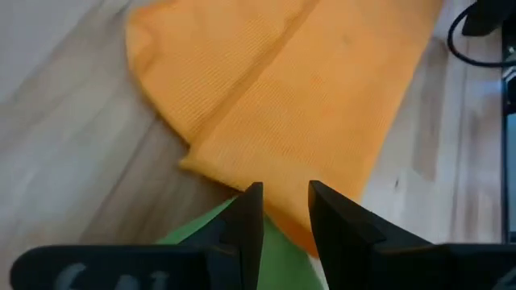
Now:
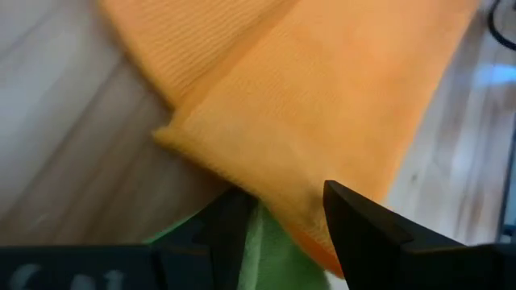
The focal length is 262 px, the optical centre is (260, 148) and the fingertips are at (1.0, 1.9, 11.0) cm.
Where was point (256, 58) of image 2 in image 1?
[245, 105]
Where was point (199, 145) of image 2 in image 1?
[209, 166]
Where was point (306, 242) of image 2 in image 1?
[291, 228]
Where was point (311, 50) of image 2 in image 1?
[287, 94]
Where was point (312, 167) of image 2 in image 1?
[295, 173]
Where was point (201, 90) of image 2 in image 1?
[206, 130]
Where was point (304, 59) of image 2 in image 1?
[282, 101]
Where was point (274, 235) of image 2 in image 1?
[268, 228]
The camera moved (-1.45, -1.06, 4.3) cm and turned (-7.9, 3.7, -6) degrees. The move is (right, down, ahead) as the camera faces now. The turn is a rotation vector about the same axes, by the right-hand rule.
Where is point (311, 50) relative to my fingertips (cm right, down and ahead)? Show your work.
Match in image 1: (287, 94)
Lens distortion: small
With the camera's turn undone = (287, 94) rotated by (7.9, -3.7, 6) degrees = (278, 58)
Disparity in x = 278 − 311 = -33 px
Pixels from centre = 278 − 260 = 18 px
Depth = (focal length × move right − pixels from centre × move ahead) / disparity = (262 × (-1.45) − 18 × 4.3) / (-33) = (-379.9 − 77.4) / (-33) = -457.3 / (-33) = 13.9 cm
Right of the camera = (x − centre x) × depth / focal length = (311 − 260) × 13.9 / 262 = 2.7 cm
Down from the camera = (y − centre y) × depth / focal length = (50 − 148) × 13.9 / 262 = -5.2 cm
Offset = (right, down, depth) − fingertips = (2.7, -5.2, 13.9) − (1.0, 1.9, 11.0) = (1.7, -7.1, 2.9) cm
Between the fingers? no
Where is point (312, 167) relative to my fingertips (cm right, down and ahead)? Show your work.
Match in image 1: (295, 173)
Lens distortion: small
With the camera's turn undone = (295, 173) rotated by (7.9, -3.7, 6) degrees = (277, 139)
Disparity in x = 277 − 312 = -35 px
Pixels from centre = 277 − 260 = 17 px
Depth = (focal length × move right − pixels from centre × move ahead) / disparity = (262 × (-1.45) − 17 × 4.3) / (-35) = (-379.9 − 73.1) / (-35) = -453 / (-35) = 12.9 cm
Right of the camera = (x − centre x) × depth / focal length = (312 − 260) × 12.9 / 262 = 2.6 cm
Down from the camera = (y − centre y) × depth / focal length = (167 − 148) × 12.9 / 262 = 0.9 cm
Offset = (right, down, depth) − fingertips = (2.6, 0.9, 12.9) − (1.0, 1.9, 11.0) = (1.6, -1.0, 1.9) cm
Between the fingers? no
